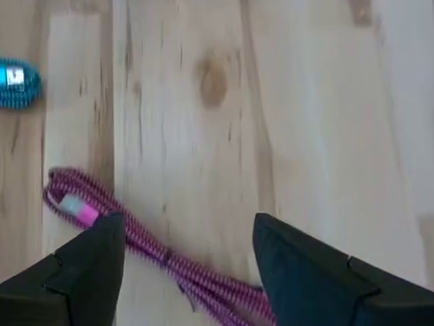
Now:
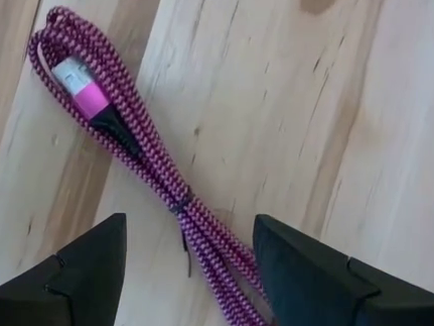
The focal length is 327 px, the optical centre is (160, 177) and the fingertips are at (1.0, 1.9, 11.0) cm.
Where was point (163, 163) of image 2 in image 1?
[144, 239]
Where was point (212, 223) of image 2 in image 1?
[195, 269]
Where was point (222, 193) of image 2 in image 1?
[195, 243]
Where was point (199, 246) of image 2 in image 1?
[191, 288]
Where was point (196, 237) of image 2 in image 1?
[186, 282]
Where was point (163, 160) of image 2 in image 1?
[143, 238]
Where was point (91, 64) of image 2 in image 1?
[80, 194]
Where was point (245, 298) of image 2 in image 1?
[242, 319]
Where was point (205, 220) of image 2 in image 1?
[188, 268]
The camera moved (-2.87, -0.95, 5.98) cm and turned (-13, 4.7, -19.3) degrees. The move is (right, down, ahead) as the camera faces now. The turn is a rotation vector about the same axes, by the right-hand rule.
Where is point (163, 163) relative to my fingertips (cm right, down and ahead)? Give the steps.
Match in image 1: (144, 239)
Lens distortion: small
Without the rotation = (144, 239) rotated by (13, -4.7, 19.3) degrees = (111, 152)
Disparity in x = 111 - 163 = -52 px
Pixels from centre = 111 - 160 = -49 px
Depth = (focal length * move right - pixels from centre * move ahead) / disparity = (327 * (-2.87) - (-49) * 5.98) / (-52) = (-938.49 - (-293.02)) / (-52) = -645.47 / (-52) = 12.4 cm
Right of the camera = (x - centre x) * depth / focal length = (163 - 160) * 12.4 / 327 = 0.1 cm
Down from the camera = (y - centre y) * depth / focal length = (163 - 177) * 12.4 / 327 = -0.5 cm
Offset = (right, down, depth) - fingertips = (0.1, -0.5, 12.4) - (1.0, 1.9, 11.0) = (-0.9, -2.4, 1.4) cm
Would closing now pinch that exact spot? no
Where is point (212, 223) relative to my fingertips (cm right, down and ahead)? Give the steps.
Match in image 1: (195, 269)
Lens distortion: small
Without the rotation = (195, 269) rotated by (13, -4.7, 19.3) degrees = (149, 195)
Disparity in x = 149 - 212 = -63 px
Pixels from centre = 149 - 160 = -11 px
Depth = (focal length * move right - pixels from centre * move ahead) / disparity = (327 * (-2.87) - (-11) * 5.98) / (-63) = (-938.49 - (-65.78)) / (-63) = -872.71 / (-63) = 13.9 cm
Right of the camera = (x - centre x) * depth / focal length = (212 - 160) * 13.9 / 327 = 2.2 cm
Down from the camera = (y - centre y) * depth / focal length = (223 - 177) * 13.9 / 327 = 2.0 cm
Offset = (right, down, depth) - fingertips = (2.2, 2.0, 13.9) - (1.0, 1.9, 11.0) = (1.2, 0.1, 2.9) cm
Would closing now pinch that exact spot? no
